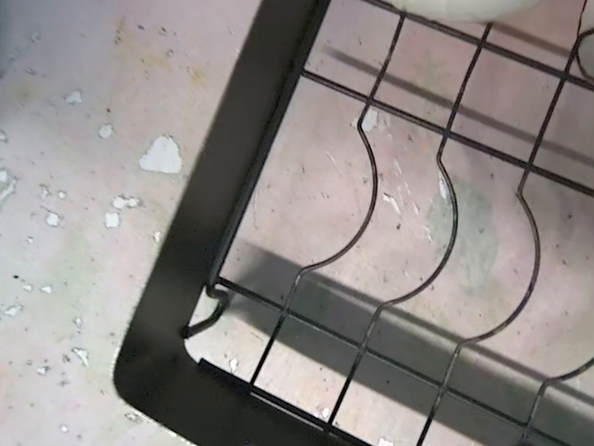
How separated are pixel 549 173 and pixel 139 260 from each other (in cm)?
19.5

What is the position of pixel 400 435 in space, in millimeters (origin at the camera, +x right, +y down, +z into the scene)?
(48, 87, 228)

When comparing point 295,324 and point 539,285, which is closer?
point 539,285

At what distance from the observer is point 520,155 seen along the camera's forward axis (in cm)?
20.9

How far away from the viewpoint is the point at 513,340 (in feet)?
0.698

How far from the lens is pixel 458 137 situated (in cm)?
21.1

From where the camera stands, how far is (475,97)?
21.3 centimetres

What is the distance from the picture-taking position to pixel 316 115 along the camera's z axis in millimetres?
236

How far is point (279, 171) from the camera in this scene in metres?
0.241

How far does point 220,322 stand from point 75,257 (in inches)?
3.18

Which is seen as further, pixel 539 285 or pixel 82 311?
pixel 82 311

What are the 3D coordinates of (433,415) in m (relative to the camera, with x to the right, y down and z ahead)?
(0.060, 0.076, 0.218)

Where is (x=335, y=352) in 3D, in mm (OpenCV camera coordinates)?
(20, 54, 235)

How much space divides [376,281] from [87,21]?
0.622ft

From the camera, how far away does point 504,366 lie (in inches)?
8.43

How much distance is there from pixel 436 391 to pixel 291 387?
0.216 ft

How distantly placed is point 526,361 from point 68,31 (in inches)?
10.49

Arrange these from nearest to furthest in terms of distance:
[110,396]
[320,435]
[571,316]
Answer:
[571,316] → [320,435] → [110,396]

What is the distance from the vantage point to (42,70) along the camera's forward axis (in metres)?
0.276

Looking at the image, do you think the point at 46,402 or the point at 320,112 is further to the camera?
the point at 46,402

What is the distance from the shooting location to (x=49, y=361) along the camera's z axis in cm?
27.6

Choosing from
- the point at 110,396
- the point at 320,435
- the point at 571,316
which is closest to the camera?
the point at 571,316
